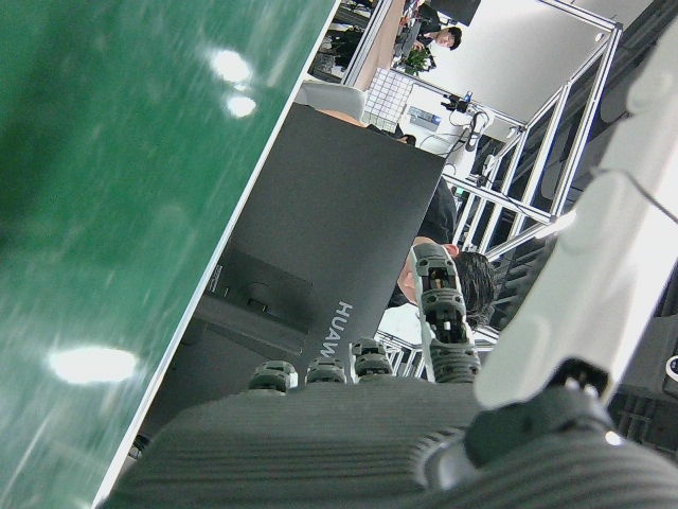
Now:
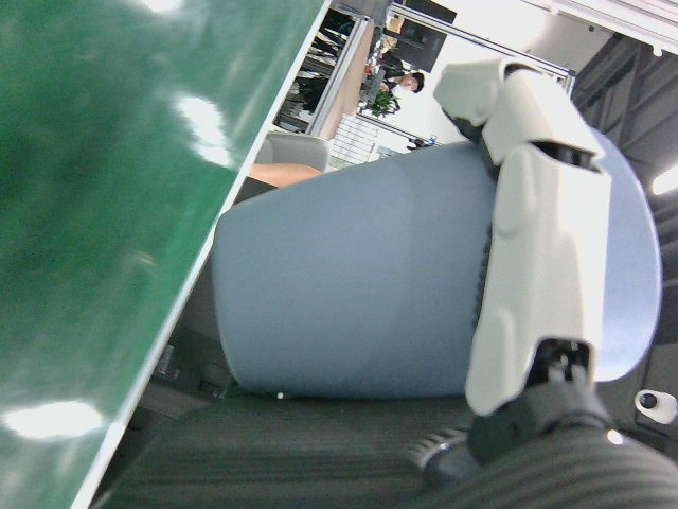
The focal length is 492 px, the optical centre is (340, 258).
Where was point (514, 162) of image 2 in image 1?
moved
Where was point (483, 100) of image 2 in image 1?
out of view
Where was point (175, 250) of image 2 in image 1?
[256, 120]
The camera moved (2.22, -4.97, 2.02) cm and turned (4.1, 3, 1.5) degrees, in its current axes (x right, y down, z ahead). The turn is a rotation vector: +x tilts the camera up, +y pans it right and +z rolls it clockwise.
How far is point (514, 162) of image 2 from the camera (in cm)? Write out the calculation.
Match in image 1: it moved, so can't triangulate
Depth by eye ≈ 8.7 cm
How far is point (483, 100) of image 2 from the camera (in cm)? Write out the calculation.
Match in image 1: out of view, so can't triangulate
Depth by eye ≈ 10.4 cm
